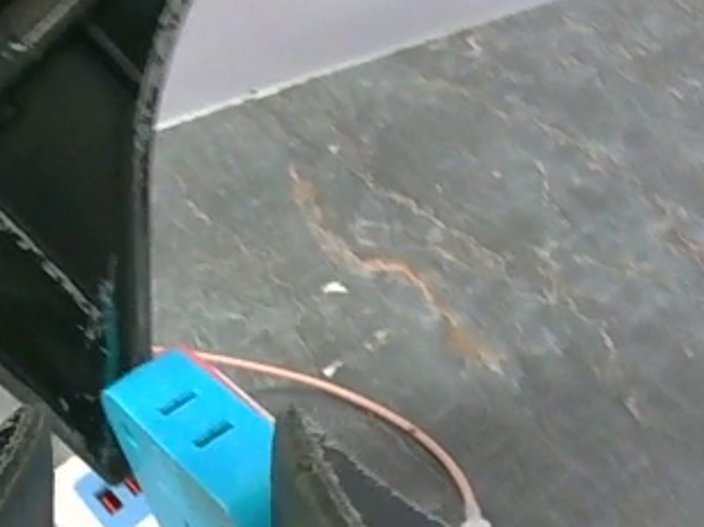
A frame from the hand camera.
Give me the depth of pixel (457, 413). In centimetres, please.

34.9

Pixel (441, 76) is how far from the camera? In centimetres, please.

52.3

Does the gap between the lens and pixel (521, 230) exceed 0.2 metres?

yep

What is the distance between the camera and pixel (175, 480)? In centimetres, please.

16.3

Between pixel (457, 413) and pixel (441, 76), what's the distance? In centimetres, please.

22.7

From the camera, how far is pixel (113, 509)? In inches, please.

12.3

